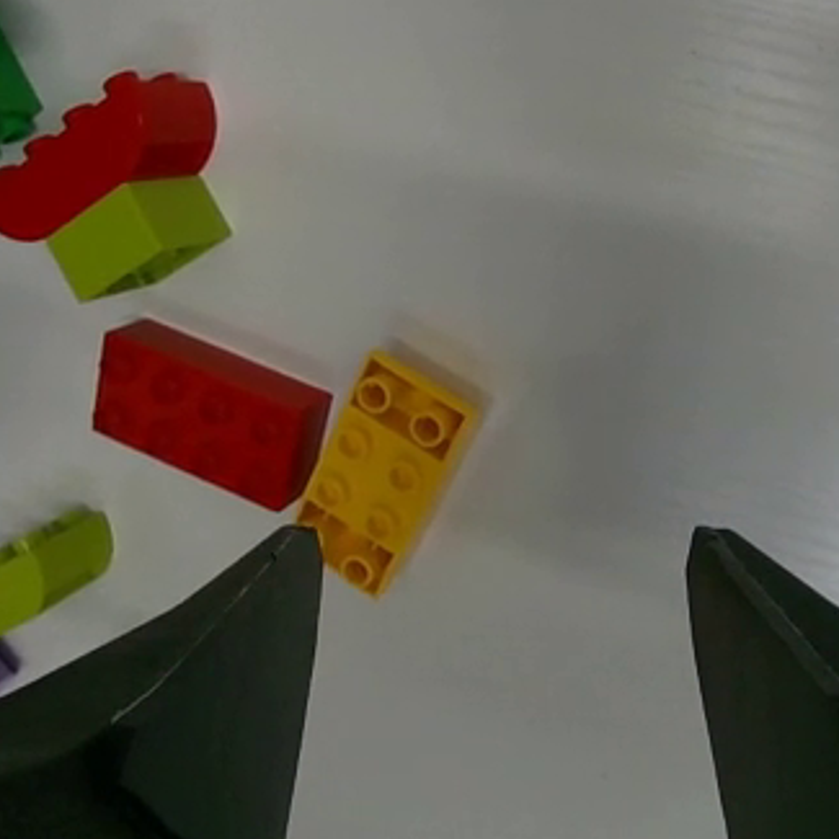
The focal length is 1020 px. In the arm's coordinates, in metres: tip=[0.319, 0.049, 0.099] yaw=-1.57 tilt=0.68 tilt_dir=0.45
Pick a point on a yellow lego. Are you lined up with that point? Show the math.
Yellow lego: at (404, 432)
Where the gripper would land if lowered straight down: (658, 378)
Offset right in the picture ≈ -0.061 m
Offset up in the picture ≈ -0.014 m
Picture right, in the arm's axes = (cos(yaw), sin(yaw)) = (cos(-1.57), sin(-1.57)) = (0.001, -1.000)
Picture up, in the arm's axes = (-sin(yaw), cos(yaw)) = (1.000, 0.001)
Move = offset right · picture right + offset up · picture up = -0.061 · (0.001, -1.000) + (-0.014) · (1.000, 0.001) = (-0.014, 0.061) m
Goal = tip + move = (0.319, 0.049) + (-0.014, 0.061) = (0.305, 0.110) m
Distance to move = √((-0.014)² + 0.061²) = 0.063 m
Lined up (within 0.02 m)? 0.063 ≥ 0.02, so no
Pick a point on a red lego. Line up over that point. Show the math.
Red lego: at (236, 424)
Where the gripper would land if lowered straight down: (658, 378)
Offset right in the picture ≈ -0.110 m
Offset up in the picture ≈ -0.016 m
Picture right, in the arm's axes = (cos(yaw), sin(yaw)) = (cos(-1.57), sin(-1.57)) = (0.001, -1.000)
Picture up, in the arm's axes = (-sin(yaw), cos(yaw)) = (1.000, 0.001)
Move = offset right · picture right + offset up · picture up = -0.110 · (0.001, -1.000) + (-0.016) · (1.000, 0.001) = (-0.016, 0.110) m
Goal = tip + move = (0.319, 0.049) + (-0.016, 0.110) = (0.303, 0.159) m
Distance to move = √((-0.016)² + 0.110²) = 0.111 m
Lined up already (within 0.02 m)? 0.111 ≥ 0.02, so no
